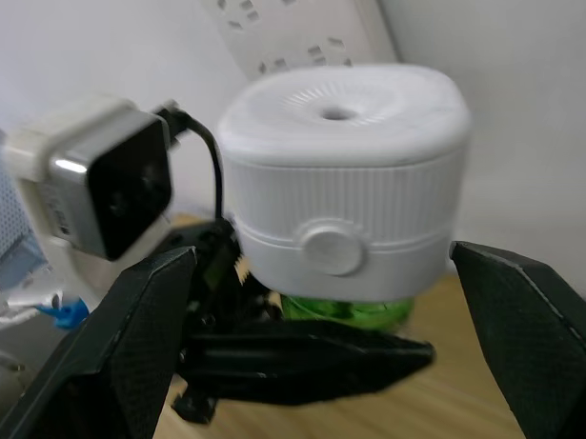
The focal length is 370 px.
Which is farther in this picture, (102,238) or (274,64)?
(274,64)

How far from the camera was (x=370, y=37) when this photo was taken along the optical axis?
18.6 cm

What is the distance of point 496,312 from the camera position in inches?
3.21

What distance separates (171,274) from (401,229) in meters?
0.053

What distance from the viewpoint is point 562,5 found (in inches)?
6.05

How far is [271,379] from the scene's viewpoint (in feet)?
0.338

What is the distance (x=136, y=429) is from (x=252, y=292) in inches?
3.68

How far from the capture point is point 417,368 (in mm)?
92

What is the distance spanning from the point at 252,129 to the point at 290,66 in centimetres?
15.3

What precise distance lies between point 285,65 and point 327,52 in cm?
3.0

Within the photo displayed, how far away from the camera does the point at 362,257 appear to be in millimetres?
88

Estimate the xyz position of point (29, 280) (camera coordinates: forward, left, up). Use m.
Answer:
(0.174, 0.125, -0.029)

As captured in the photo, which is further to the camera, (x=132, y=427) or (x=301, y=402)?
(x=301, y=402)

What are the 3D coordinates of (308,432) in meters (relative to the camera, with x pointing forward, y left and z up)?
(0.310, -0.013, -0.180)

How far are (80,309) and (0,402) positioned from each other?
0.071m

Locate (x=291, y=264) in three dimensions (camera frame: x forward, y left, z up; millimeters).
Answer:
(96, 0, -12)

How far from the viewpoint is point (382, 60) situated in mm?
193

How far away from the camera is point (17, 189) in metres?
0.109

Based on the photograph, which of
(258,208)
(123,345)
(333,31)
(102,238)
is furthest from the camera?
(333,31)

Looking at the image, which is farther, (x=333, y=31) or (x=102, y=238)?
(x=333, y=31)

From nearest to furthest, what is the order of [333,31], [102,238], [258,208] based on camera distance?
[258,208] → [102,238] → [333,31]

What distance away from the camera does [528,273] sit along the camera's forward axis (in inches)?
2.87
